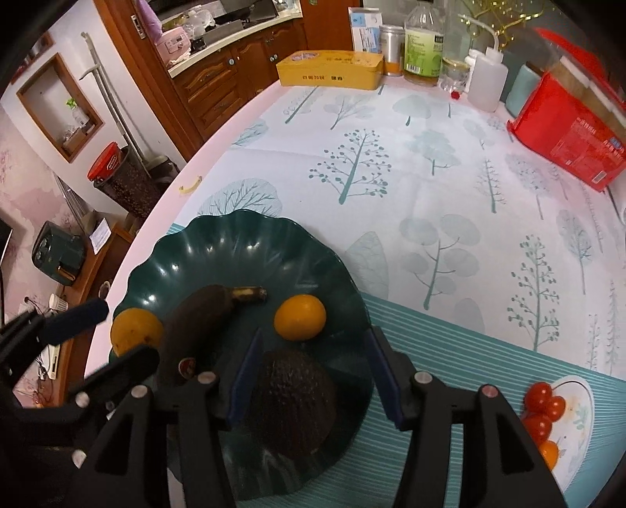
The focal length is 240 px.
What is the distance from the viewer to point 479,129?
0.823 feet

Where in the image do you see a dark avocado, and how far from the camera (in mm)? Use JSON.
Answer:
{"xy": [294, 395], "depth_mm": 110}

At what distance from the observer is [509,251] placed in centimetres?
17.8

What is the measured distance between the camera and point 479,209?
19.9 cm

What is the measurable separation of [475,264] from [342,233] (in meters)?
0.125

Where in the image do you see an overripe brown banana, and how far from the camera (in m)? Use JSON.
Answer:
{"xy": [195, 320], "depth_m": 0.155}

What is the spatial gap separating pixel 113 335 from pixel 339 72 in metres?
0.460

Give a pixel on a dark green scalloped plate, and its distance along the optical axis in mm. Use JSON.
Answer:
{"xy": [219, 242], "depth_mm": 200}

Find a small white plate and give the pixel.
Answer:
(575,414)

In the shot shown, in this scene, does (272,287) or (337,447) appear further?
(272,287)

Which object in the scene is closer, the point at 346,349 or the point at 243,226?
the point at 346,349

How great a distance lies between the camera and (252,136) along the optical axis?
0.933 ft

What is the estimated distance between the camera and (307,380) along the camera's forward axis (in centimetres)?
11.5

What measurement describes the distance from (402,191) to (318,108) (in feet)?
0.643

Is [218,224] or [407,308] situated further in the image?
[218,224]

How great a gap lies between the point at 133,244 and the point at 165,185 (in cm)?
110.8

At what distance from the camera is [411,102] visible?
0.935 feet

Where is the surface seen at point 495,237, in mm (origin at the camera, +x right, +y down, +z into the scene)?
(180, -32, 185)

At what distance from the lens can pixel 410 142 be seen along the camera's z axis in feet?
0.804

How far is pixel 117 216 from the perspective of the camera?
0.974 meters

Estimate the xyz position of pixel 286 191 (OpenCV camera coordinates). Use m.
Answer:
(-0.028, -0.079, 0.234)
